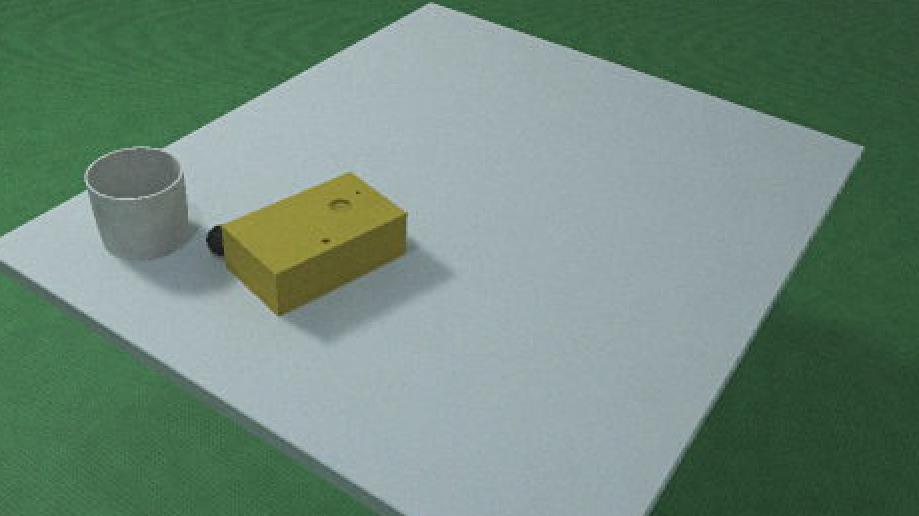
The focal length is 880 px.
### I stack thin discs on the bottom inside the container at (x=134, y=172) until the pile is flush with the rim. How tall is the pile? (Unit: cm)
10

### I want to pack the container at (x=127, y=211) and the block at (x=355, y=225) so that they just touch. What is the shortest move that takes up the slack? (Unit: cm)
7

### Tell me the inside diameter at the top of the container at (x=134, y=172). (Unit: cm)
12

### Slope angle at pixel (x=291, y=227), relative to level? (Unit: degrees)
0

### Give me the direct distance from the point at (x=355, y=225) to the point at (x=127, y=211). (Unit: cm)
29

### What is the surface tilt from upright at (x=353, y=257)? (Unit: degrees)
0

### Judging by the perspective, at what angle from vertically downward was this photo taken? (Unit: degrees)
51

